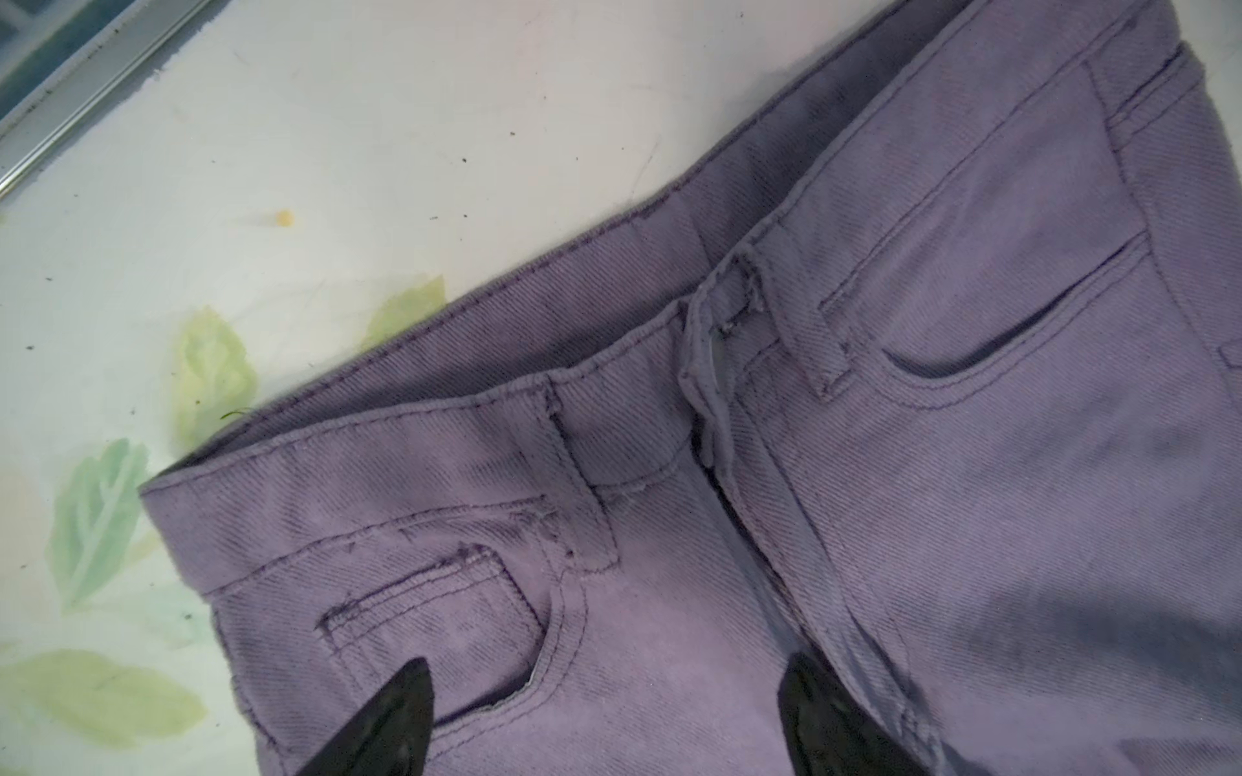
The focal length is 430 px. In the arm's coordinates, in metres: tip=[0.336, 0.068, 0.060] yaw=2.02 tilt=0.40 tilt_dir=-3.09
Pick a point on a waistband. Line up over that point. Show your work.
Waistband: pixel (537, 399)
Going straight down, the gripper lands at: (580, 584)
Gap right in the image ~ -0.012 m
Gap up in the image ~ 0.053 m
Image right, in the arm's axes = (cos(yaw), sin(yaw)) = (cos(2.02), sin(2.02)) = (-0.434, 0.901)
Image up, in the arm's axes = (-sin(yaw), cos(yaw)) = (-0.901, -0.434)
Move = gap right * image right + gap up * image up = -0.012 * (-0.434, 0.901) + 0.053 * (-0.901, -0.434) = (-0.043, -0.034) m
Goal = tip + move = (0.336, 0.068) + (-0.043, -0.034) = (0.293, 0.034) m
Distance to move = sqrt((-0.043)**2 + (-0.034)**2) = 0.055 m
Lined up already (within 0.02 m)? 0.055 >= 0.02, so no
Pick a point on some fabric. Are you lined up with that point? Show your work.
Fabric: pixel (847, 410)
Going straight down, the gripper lands at: (580, 584)
Gap right in the image ~ 0.093 m
Gap up in the image ~ 0.048 m
Image right, in the arm's axes = (cos(yaw), sin(yaw)) = (cos(2.02), sin(2.02)) = (-0.434, 0.901)
Image up, in the arm's axes = (-sin(yaw), cos(yaw)) = (-0.901, -0.434)
Move = gap right * image right + gap up * image up = 0.093 * (-0.434, 0.901) + 0.048 * (-0.901, -0.434) = (-0.084, 0.063) m
Goal = tip + move = (0.336, 0.068) + (-0.084, 0.063) = (0.252, 0.131) m
Distance to move = sqrt((-0.084)**2 + 0.063**2) = 0.105 m
Lined up (within 0.02 m)? 0.105 >= 0.02, so no
